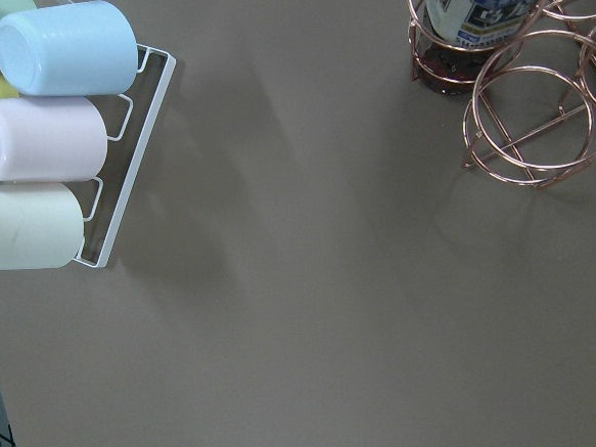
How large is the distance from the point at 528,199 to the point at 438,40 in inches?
6.40

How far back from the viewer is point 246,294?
1.463 ft

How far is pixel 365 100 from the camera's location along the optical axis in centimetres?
43.4

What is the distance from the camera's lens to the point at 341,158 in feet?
1.426

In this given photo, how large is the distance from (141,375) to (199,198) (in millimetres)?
184

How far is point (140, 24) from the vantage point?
500 mm

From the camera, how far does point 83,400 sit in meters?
0.479

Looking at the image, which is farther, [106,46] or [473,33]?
[106,46]

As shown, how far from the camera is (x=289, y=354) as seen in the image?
1.415 feet

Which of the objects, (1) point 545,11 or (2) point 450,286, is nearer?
(1) point 545,11

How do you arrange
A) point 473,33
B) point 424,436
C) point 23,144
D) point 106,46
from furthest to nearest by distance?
point 424,436, point 106,46, point 23,144, point 473,33

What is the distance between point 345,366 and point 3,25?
1.239ft

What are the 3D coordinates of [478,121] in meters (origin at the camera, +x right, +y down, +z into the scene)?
(0.112, -0.063, 0.298)

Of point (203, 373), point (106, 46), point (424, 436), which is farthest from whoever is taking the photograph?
point (203, 373)

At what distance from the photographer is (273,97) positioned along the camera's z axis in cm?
45.6

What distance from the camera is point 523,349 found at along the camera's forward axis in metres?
0.385

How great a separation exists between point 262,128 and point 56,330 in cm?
30.2

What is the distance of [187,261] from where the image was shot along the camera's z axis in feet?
1.522

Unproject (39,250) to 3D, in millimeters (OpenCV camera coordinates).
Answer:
(-202, 21, 367)

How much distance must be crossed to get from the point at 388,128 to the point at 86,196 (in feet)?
1.033

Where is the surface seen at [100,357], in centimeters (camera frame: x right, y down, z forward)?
(-20.0, 13.6, 47.8)

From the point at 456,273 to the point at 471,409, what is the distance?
111 mm
